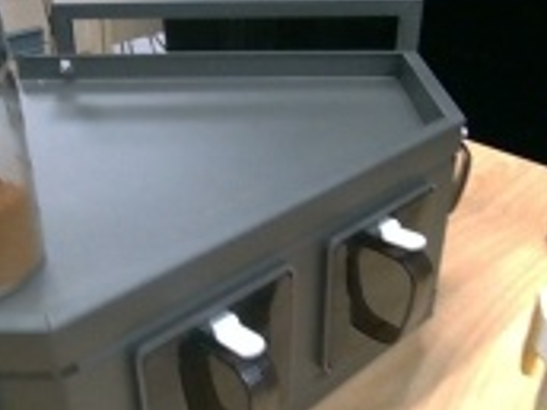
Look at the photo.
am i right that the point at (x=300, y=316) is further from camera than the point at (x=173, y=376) yep
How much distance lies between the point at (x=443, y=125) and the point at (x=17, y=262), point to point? 21.1 centimeters
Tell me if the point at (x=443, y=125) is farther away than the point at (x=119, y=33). nope
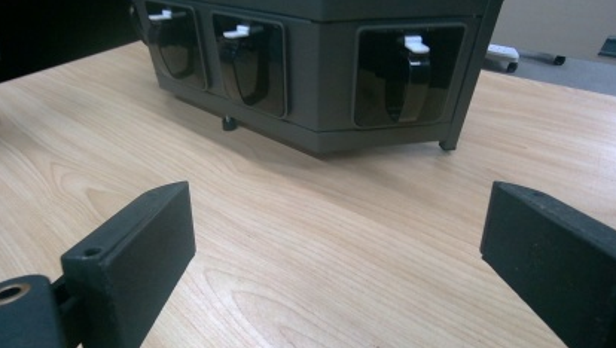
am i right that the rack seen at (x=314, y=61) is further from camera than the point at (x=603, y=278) yep
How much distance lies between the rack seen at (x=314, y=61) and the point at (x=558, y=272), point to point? 17.5 centimeters
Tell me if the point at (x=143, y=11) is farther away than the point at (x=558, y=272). yep
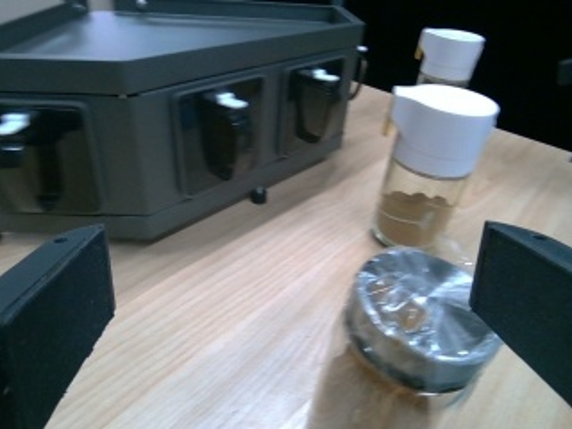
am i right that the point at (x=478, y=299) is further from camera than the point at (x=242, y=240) nope
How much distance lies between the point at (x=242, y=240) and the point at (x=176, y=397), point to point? 14.6 centimeters
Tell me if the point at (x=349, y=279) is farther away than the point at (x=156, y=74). yep
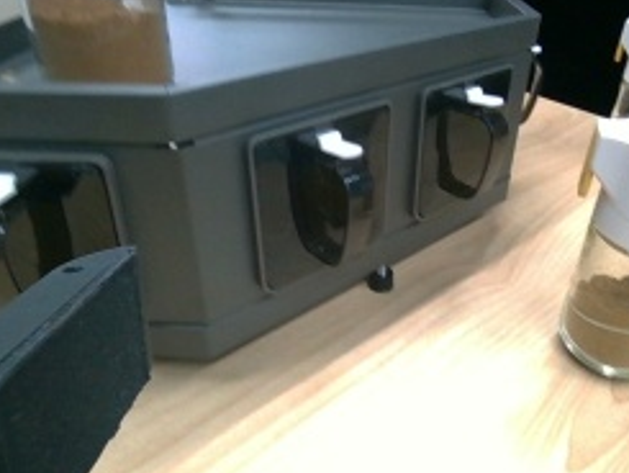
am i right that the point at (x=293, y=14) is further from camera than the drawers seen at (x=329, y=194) yep
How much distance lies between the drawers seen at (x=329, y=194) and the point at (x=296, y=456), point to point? 11.8 centimeters
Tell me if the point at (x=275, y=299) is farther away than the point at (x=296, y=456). yep
